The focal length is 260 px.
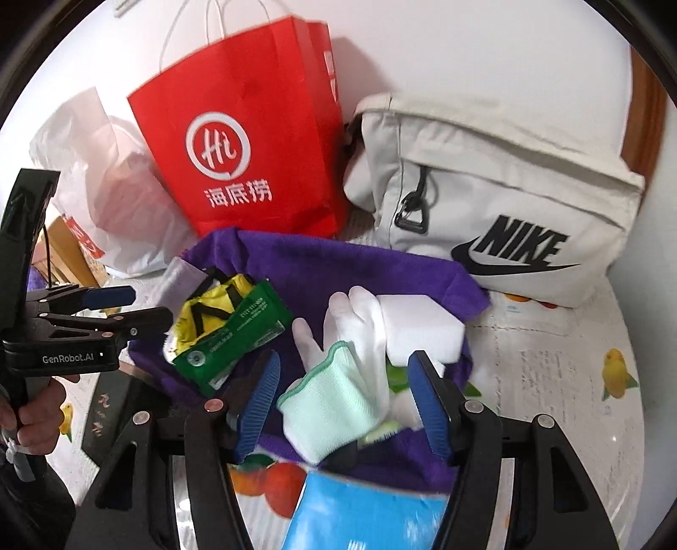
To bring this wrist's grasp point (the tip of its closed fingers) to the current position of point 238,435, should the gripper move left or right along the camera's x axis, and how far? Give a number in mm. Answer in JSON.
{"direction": "left", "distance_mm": 32}

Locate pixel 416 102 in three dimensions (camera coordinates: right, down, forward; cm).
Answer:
(5.8, -15.0, 16.6)

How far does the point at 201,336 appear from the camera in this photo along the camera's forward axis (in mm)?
221

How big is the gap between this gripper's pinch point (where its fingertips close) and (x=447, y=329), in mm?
78

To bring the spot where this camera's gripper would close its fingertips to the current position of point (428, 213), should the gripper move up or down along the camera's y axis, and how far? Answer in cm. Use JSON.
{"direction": "up", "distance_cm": 10.4}

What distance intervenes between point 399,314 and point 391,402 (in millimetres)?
66

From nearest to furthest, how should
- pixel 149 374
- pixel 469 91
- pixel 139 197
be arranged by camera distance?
pixel 149 374
pixel 469 91
pixel 139 197

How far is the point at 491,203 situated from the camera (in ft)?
0.608

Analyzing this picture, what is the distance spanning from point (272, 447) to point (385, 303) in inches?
5.70

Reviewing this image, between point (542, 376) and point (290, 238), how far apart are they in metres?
0.310

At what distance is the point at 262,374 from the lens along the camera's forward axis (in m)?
0.093

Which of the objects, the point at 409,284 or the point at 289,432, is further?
the point at 409,284

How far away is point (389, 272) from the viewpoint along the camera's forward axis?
0.865 feet

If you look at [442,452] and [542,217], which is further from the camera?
[542,217]

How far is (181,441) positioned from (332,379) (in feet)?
0.397

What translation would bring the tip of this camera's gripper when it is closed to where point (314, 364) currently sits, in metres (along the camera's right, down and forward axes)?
(-0.024, 0.021, 0.062)

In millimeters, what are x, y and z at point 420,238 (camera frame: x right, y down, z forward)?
(73, -47, 238)

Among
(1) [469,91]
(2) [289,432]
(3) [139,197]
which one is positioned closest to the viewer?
(2) [289,432]

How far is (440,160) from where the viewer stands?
0.612 ft

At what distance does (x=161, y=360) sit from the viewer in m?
0.237

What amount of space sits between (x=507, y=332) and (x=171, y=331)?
14.42 inches

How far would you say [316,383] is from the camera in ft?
0.554

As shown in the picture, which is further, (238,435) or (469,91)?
(469,91)

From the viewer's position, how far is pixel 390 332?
0.178 m

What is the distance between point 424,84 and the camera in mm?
243

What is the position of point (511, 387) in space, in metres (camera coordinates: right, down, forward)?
(0.152, 0.090, 0.188)

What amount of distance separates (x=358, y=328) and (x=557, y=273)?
20.8 cm
